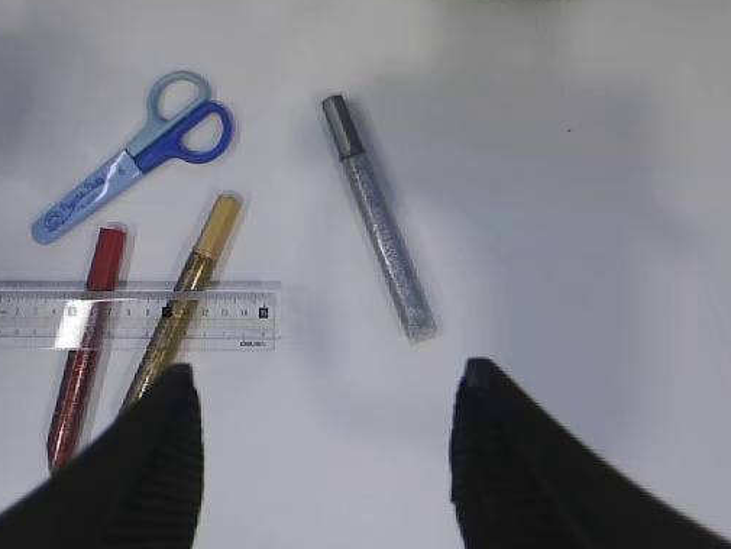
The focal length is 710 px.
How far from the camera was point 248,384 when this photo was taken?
0.365 metres

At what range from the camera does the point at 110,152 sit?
1.235 ft

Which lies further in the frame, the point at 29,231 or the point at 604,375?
the point at 29,231

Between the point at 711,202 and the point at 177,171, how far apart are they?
265mm

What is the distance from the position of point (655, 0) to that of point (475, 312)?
0.175m

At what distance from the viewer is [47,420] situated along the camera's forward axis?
375 millimetres

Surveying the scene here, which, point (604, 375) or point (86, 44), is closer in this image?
point (604, 375)

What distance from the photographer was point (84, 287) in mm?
374

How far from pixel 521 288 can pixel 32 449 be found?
0.267m

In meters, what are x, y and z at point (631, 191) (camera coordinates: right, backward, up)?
(0.128, -0.349, 0.040)

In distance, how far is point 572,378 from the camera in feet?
1.145

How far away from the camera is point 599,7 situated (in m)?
0.352

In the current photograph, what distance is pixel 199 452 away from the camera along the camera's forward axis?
0.115 metres

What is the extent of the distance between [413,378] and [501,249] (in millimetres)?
77

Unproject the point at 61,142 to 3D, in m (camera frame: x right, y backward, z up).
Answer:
(-0.166, -0.379, 0.072)

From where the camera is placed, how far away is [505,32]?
0.357 metres

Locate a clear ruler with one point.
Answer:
(125,316)
